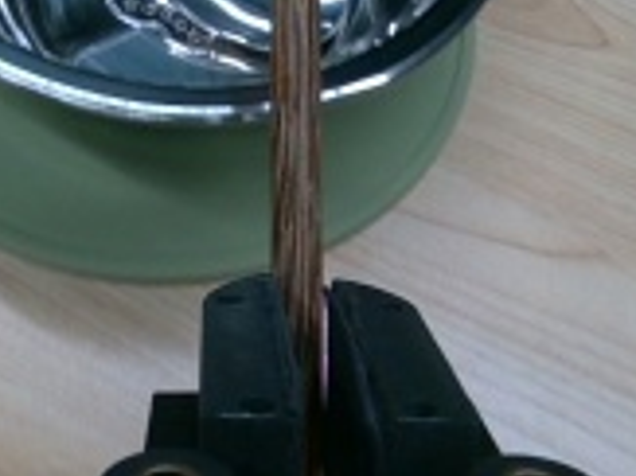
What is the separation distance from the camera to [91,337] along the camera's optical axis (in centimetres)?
17.8

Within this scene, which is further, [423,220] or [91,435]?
[423,220]

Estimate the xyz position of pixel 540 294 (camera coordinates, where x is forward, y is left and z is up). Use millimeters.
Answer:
(202, -51, -14)

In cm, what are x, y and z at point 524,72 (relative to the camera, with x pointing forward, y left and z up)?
(23.1, -5.3, 4.2)

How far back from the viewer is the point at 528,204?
21.2cm

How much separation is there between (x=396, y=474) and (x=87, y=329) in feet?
0.38

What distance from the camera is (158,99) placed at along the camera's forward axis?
0.480 ft

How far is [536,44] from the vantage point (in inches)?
9.31

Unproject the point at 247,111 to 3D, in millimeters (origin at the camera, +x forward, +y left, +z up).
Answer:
(148, 12, 21)

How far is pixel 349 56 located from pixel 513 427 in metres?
0.09

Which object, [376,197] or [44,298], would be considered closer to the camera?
[44,298]

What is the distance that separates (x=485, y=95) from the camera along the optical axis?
225mm

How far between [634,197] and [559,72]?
0.04 meters

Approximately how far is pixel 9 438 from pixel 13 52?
7.6cm

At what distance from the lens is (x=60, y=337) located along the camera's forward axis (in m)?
0.18

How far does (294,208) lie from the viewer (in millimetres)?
108

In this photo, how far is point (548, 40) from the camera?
0.24 metres

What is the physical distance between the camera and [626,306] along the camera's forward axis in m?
0.20

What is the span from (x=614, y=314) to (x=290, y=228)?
4.76 inches

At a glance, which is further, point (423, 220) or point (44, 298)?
point (423, 220)

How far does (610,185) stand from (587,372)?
0.05 meters
